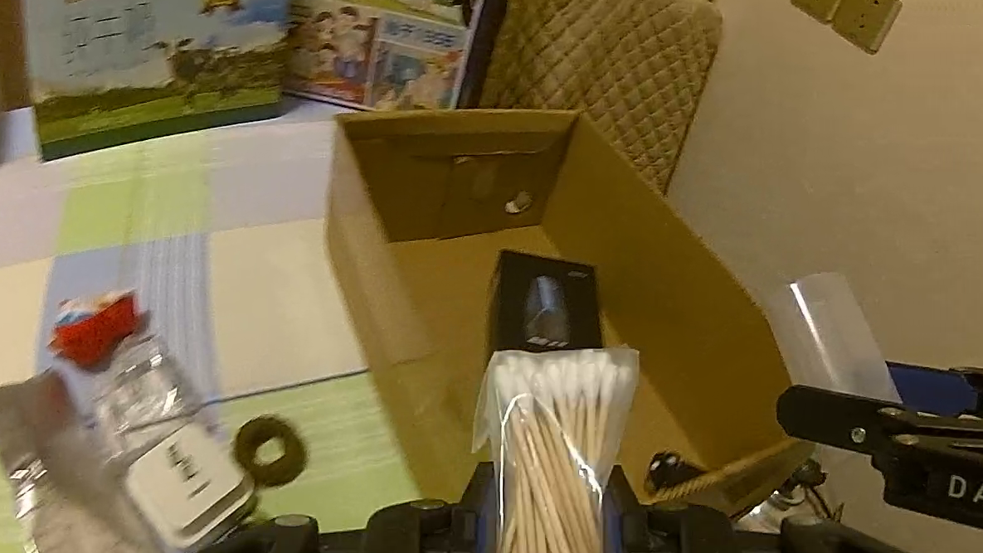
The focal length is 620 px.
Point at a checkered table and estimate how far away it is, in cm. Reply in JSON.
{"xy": [153, 234], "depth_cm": 44.0}
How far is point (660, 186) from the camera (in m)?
1.049
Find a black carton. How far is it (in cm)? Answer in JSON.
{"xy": [543, 298], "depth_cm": 45.4}
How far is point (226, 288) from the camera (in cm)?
43.0
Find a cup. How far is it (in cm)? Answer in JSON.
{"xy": [826, 332], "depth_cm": 22.7}
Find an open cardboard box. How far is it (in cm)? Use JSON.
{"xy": [370, 234], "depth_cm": 34.4}
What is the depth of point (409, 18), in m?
0.569
